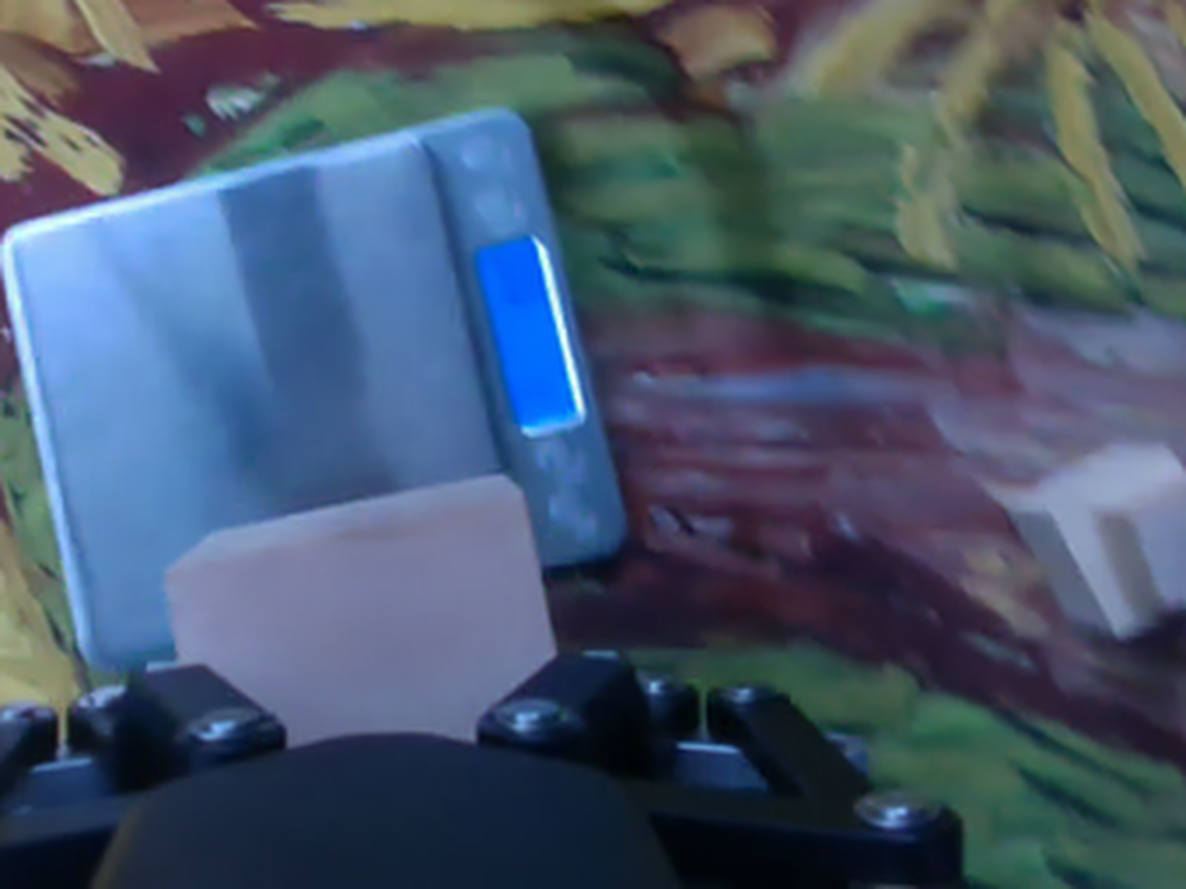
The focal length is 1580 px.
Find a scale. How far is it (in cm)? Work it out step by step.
Position in the image: (295, 323)
Edges: (41, 451), (576, 326)
Span in the image = √((576 - 41)² + (451 - 326)²) = 549 px
True span ≈ 12.5 cm
Depth = focal length · true span / span in the image = 1580 · 12.5 / 549 = 36.0 cm
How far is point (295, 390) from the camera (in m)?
0.357
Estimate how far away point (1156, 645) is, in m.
0.357
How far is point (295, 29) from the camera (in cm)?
37.7
